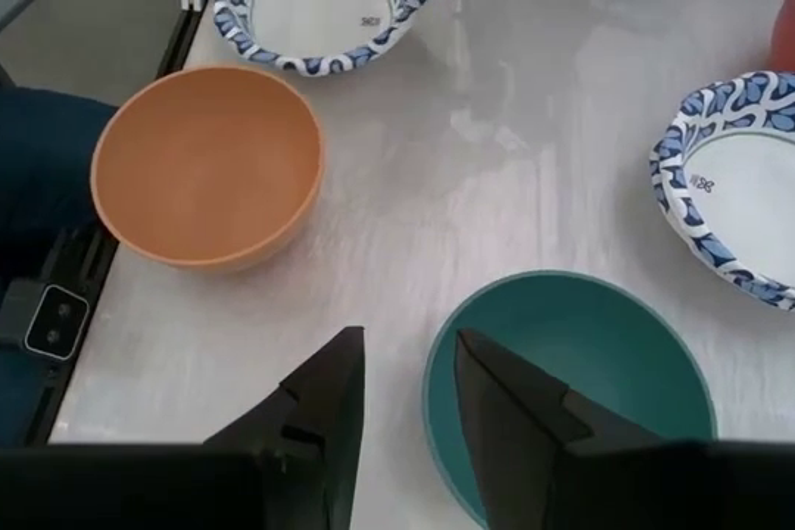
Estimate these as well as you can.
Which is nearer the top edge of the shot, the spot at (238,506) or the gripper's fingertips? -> The gripper's fingertips.
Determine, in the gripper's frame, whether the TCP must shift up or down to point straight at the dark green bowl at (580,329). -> Down.
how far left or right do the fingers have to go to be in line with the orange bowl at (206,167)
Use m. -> Left: 0.131 m.
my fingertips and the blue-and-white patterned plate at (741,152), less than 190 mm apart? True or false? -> False.
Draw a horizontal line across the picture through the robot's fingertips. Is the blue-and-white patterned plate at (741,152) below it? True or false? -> False.
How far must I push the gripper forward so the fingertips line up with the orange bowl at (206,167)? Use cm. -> 27.8 cm.
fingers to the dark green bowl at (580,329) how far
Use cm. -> 23.2 cm.
